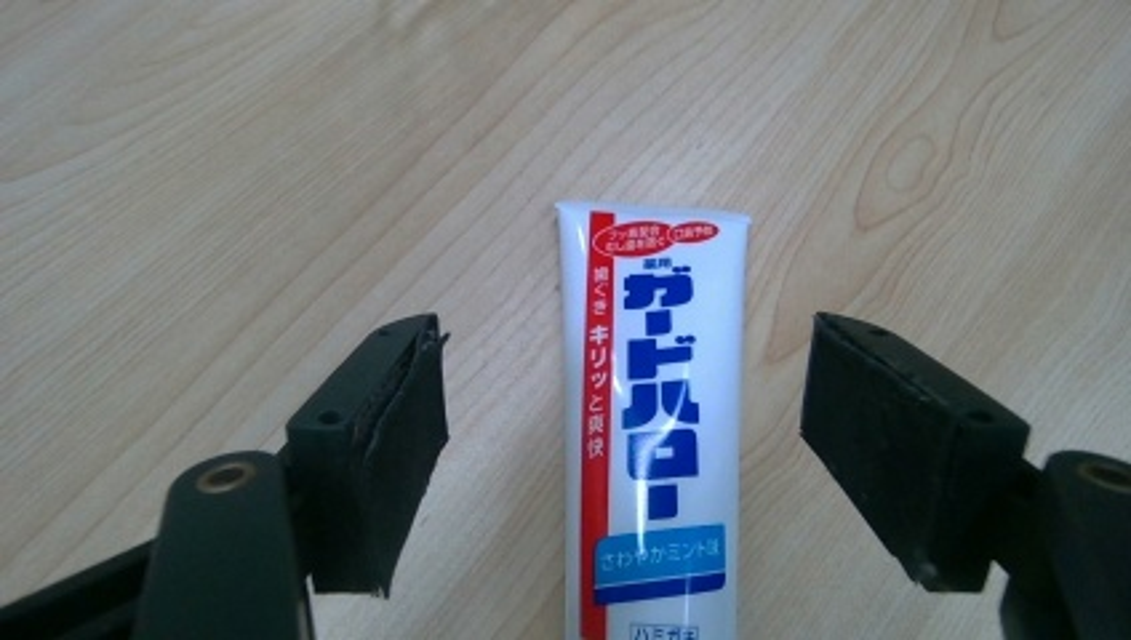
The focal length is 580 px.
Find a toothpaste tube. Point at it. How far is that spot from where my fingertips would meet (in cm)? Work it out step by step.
Where the fingertips would meet: at (615, 358), depth ~ 11.4 cm
Toothpaste tube: at (654, 260), depth ~ 17.1 cm
Ahead = object depth - fingertip depth = 17.1 - 11.4 = 5.7 cm
Right of the fingertips ~ 1.7 cm
Down from the fingertips ~ -2.5 cm
Distance = sqrt(ahead**2 + right**2 + down**2) = sqrt(5.7**2 + 1.7**2 + (-2.5)**2) = 6.5 cm
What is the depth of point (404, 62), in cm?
20.7
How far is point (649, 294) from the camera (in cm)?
16.5
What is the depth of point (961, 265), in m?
0.187
